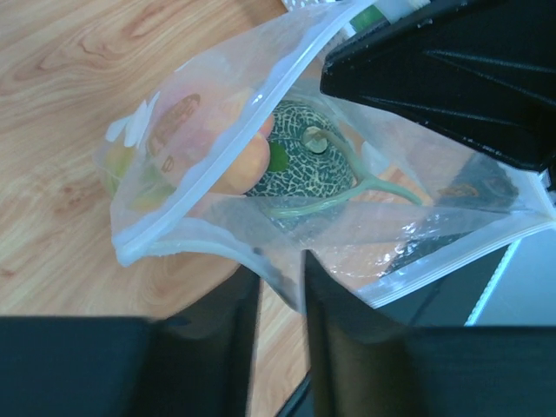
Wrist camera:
- Answer this for the image: the spot at (195, 376) closer to the camera than the spot at (126, 54)?
- yes
- Straight-line distance, the spot at (16, 35) to the spot at (58, 248) (cm)?
- 18 centimetres
- What distance is the spot at (381, 60) from the camera at (cm)?
- 11 centimetres
- How far is the spot at (19, 92) from where the picture was taken (cm)?
- 28 centimetres
- How far away does the spot at (58, 248) sit from the point where this was shot (cm)?
- 28 centimetres
- Measured from the camera, is the spot at (388, 87) farther than the spot at (16, 35)?
- no
